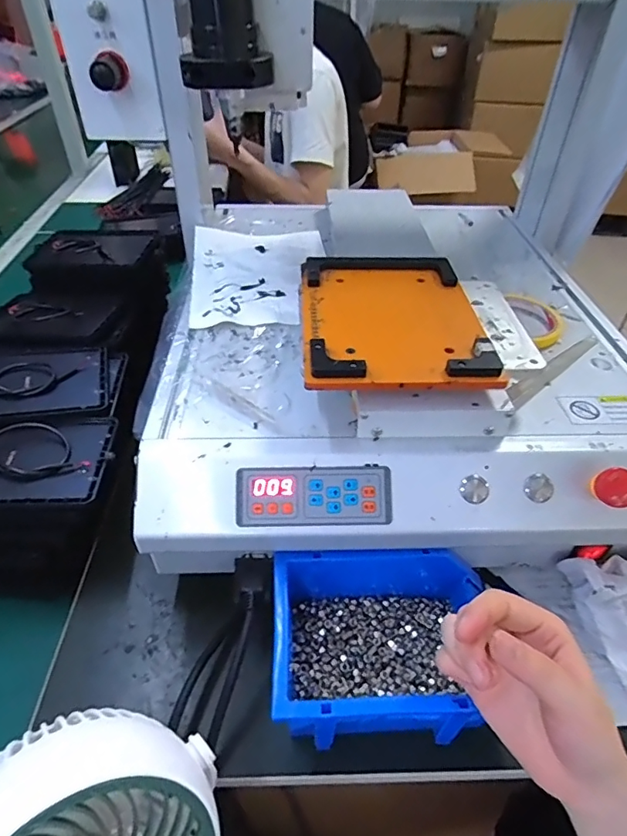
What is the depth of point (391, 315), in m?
0.424
